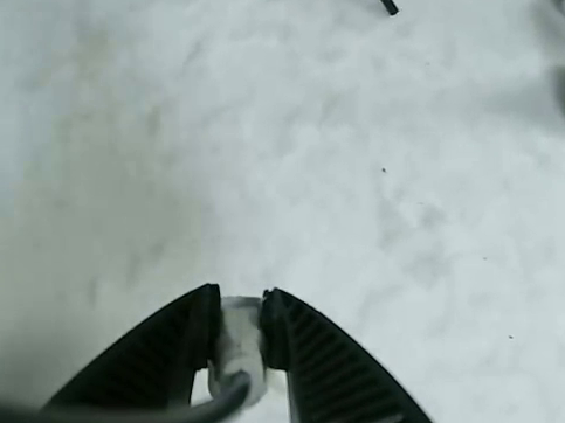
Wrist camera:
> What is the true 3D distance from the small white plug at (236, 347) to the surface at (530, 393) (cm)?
about 13.1 cm
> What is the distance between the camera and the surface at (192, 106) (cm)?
about 21.0 cm
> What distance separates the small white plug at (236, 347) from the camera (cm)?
about 12.0 cm
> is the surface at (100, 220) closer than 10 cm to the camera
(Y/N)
N
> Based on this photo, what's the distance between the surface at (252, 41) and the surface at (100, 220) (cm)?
about 9.5 cm
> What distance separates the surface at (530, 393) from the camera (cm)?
about 19.7 cm
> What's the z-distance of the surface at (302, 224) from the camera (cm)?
about 20.4 cm
